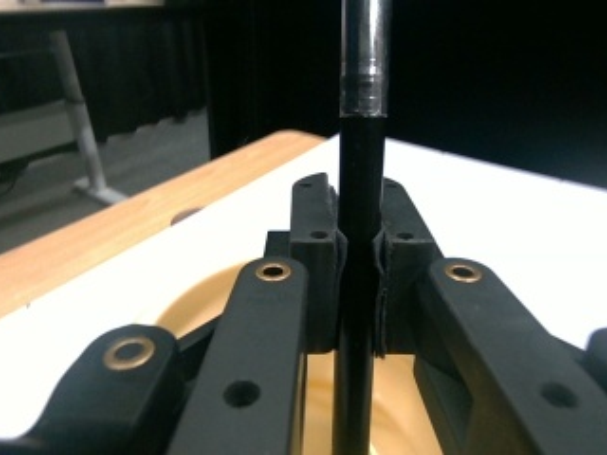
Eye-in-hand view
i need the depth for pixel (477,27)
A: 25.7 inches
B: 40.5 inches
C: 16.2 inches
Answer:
A: 25.7 inches
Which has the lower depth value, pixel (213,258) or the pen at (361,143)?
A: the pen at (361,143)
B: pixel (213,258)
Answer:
A: the pen at (361,143)
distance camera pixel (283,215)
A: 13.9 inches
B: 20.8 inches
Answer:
A: 13.9 inches
